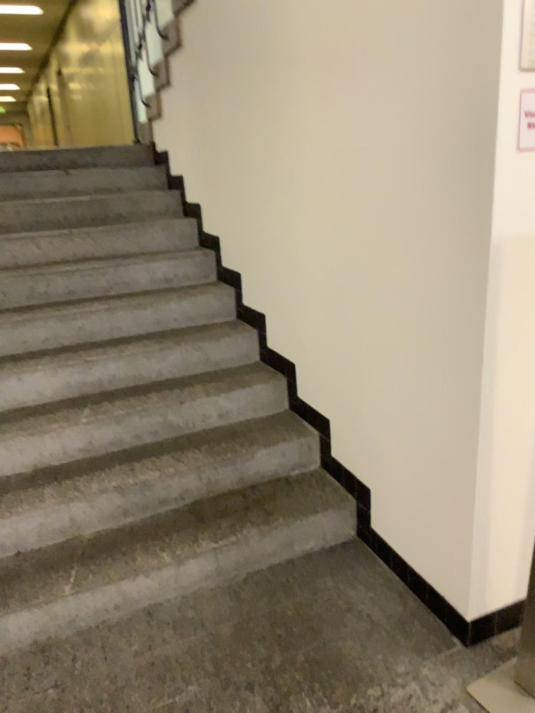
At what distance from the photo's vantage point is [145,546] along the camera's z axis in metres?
2.08

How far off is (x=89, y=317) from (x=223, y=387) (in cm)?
79

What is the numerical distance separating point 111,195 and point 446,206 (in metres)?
2.75

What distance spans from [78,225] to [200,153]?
87 centimetres

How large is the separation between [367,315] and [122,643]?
1.31 metres

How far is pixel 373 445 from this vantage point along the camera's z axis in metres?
2.09

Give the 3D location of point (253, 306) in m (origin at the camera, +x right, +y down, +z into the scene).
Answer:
(-0.06, -0.21, 2.93)

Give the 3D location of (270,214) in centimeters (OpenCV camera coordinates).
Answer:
(2, -58, 256)

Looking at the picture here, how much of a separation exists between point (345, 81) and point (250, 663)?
179cm

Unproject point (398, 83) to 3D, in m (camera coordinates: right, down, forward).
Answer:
(0.36, -0.73, 1.62)

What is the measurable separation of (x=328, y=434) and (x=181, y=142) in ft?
6.91

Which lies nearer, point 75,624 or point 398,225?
point 398,225

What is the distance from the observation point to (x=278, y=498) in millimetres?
2352

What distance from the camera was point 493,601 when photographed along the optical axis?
1.78m

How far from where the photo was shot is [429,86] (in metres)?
1.51

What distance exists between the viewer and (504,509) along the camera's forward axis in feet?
5.48

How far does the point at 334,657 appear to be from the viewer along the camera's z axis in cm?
174

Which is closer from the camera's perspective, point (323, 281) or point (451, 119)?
point (451, 119)

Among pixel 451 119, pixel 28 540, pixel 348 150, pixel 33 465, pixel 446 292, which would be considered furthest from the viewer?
pixel 33 465

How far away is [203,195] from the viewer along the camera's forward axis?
3.39m

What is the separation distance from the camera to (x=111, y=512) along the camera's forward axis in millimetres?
2184

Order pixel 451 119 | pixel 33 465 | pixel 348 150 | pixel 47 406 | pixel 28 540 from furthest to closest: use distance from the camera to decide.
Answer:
1. pixel 47 406
2. pixel 33 465
3. pixel 28 540
4. pixel 348 150
5. pixel 451 119
